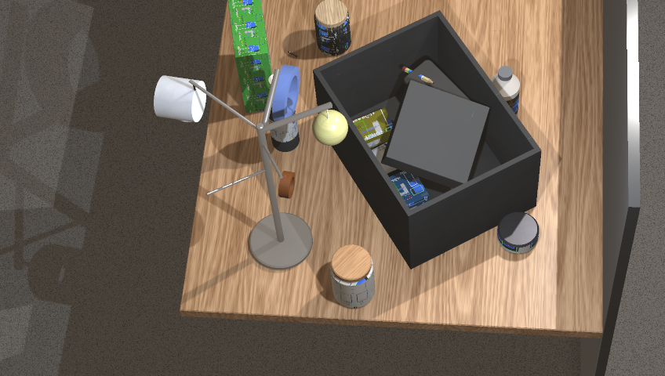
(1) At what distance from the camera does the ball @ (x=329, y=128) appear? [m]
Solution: 2.87 metres.
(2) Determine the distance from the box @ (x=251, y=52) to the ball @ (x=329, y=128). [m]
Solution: 0.46 metres.
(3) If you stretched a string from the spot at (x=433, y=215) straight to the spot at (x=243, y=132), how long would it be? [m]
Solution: 0.54 metres.
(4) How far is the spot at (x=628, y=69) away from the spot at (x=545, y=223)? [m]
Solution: 0.53 metres.
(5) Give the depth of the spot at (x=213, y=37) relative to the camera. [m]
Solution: 4.32 metres.
